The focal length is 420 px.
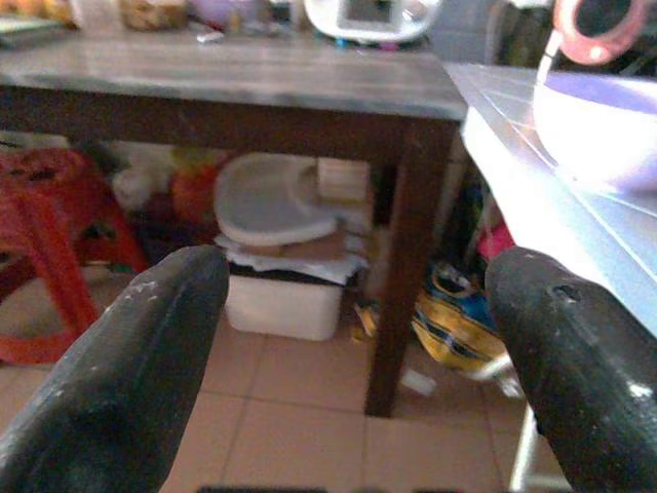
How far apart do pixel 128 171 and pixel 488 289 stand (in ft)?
3.949

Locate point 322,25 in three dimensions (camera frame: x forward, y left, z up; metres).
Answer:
(0.791, 0.020, 0.423)

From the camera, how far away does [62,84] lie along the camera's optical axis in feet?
1.752

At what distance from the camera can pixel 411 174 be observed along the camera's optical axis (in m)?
0.563

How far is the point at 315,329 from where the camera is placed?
1015 millimetres

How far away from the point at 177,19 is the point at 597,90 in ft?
2.726

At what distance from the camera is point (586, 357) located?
0.212ft

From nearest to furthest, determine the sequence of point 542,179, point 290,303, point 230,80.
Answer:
point 542,179 < point 230,80 < point 290,303

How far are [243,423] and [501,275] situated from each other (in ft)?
2.929

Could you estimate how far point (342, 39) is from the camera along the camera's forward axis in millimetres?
809

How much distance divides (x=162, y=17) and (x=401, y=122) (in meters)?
0.627

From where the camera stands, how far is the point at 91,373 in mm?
58

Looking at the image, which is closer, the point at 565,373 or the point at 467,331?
the point at 565,373

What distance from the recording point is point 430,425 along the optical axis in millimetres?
886

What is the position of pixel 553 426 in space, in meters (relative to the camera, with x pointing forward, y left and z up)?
(0.074, -0.039, -0.032)

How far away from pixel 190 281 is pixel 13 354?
106.7 cm

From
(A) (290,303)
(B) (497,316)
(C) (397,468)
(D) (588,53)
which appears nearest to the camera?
(B) (497,316)

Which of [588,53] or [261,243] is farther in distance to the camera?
[261,243]

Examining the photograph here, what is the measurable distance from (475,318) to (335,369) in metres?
0.345

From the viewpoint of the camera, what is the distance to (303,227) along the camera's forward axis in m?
0.978

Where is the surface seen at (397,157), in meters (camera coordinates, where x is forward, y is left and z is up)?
(0.565, -0.088, 0.121)

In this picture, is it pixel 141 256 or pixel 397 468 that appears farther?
pixel 141 256

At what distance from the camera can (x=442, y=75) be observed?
2.082 feet
